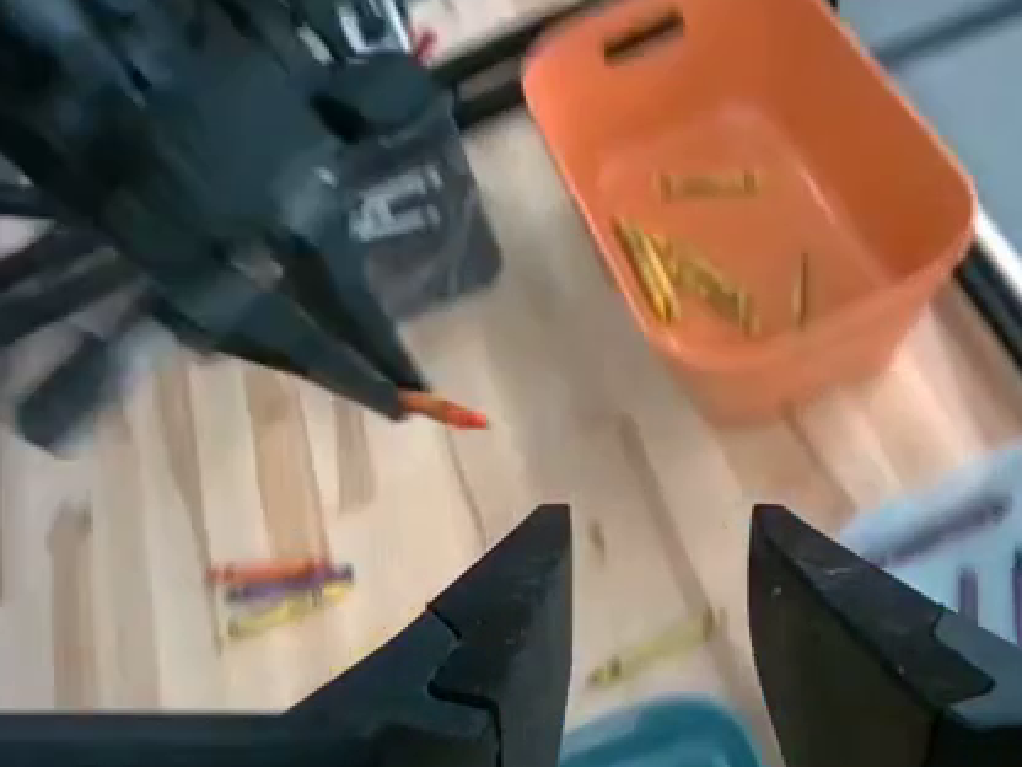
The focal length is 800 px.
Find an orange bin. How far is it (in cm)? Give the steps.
Pixel: (711, 79)
Edge pixels: (605, 255), (905, 102)
Size in the image = sqrt((905 - 605)**2 + (255 - 102)**2) = 337 px
Physical size ~ 22.1 cm
Distance from the camera = focal length * physical size / size in the image = 800 * 22.1 / 337 = 52.5 cm
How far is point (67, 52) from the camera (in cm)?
23.0
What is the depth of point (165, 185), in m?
0.23
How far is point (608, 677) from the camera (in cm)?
46.2
